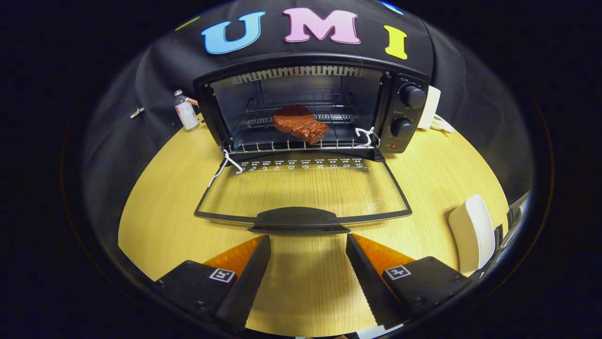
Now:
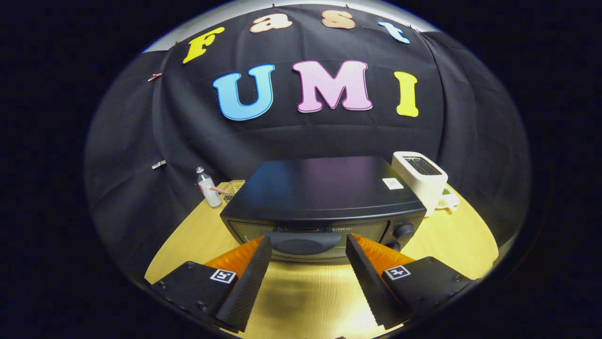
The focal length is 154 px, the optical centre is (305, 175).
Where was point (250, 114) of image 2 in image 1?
[235, 46]
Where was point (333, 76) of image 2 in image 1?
[322, 18]
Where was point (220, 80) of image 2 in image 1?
[209, 29]
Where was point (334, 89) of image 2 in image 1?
[322, 26]
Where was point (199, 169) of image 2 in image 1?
[177, 92]
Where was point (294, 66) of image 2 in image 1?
[285, 11]
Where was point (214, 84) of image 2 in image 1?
[203, 33]
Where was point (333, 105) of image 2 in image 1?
[320, 37]
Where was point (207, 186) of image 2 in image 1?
[183, 105]
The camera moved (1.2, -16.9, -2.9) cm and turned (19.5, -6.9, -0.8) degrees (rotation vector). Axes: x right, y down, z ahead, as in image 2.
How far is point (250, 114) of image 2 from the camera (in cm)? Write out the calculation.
In image 1: (235, 46)
Lens distortion: too large to triangulate
Estimated depth ~ 63.4 cm
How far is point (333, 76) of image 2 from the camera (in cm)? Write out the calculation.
In image 1: (322, 18)
Lens distortion: too large to triangulate
Estimated depth ~ 55.2 cm
